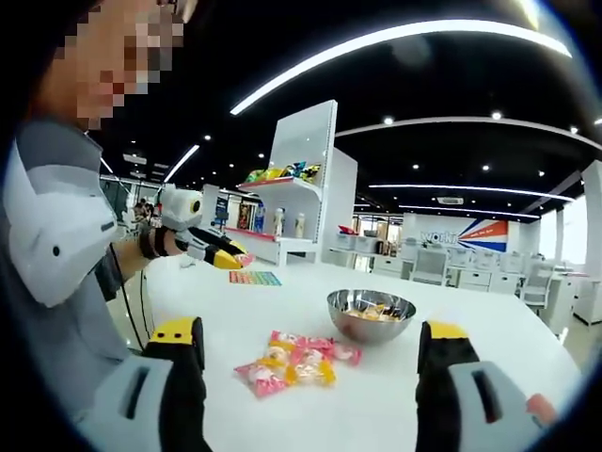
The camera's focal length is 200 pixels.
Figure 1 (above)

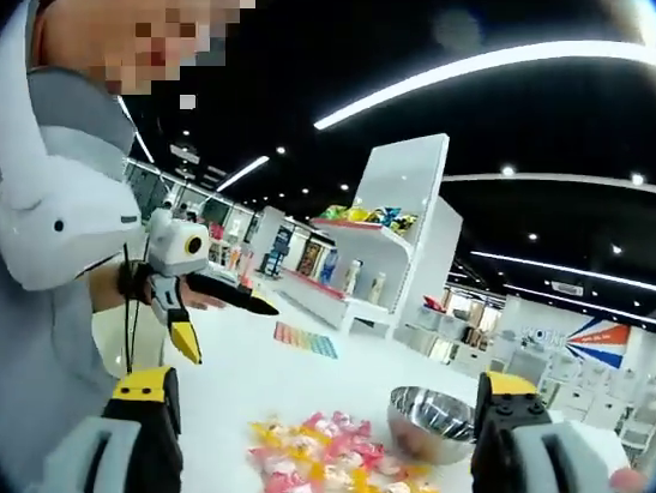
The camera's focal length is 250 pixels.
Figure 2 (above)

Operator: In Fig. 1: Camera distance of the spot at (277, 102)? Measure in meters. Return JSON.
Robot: {"result_m": 2.724}
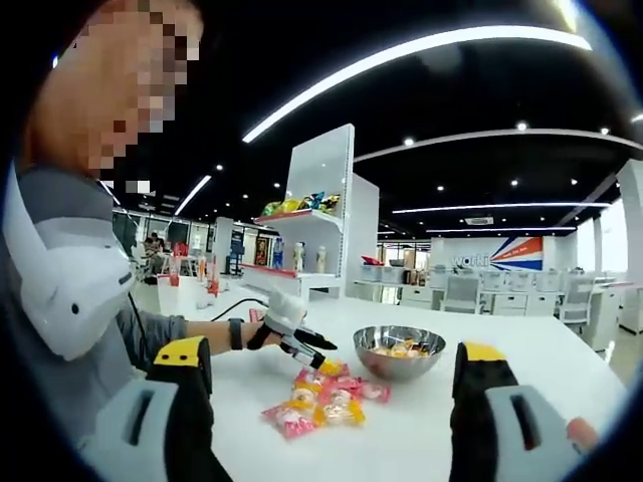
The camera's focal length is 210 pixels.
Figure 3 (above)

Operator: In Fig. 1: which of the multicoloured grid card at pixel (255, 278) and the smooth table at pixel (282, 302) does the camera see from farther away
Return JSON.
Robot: {"result": "multicoloured grid card"}
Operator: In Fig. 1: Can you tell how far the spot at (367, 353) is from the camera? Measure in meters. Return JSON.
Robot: {"result_m": 0.327}
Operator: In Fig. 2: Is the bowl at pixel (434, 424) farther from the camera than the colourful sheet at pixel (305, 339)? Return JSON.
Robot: {"result": false}
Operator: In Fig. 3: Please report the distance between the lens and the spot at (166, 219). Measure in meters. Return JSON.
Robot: {"result_m": 5.737}
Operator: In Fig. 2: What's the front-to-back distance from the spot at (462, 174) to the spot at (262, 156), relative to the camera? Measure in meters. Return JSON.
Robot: {"result_m": 1.974}
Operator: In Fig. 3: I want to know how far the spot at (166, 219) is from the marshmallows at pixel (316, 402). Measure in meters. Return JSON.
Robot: {"result_m": 7.988}
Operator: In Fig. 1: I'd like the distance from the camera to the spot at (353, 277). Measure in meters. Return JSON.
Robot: {"result_m": 1.052}
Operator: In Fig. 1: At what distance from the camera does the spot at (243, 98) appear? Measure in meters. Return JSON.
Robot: {"result_m": 2.160}
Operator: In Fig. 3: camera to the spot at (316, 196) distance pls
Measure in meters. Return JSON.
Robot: {"result_m": 1.338}
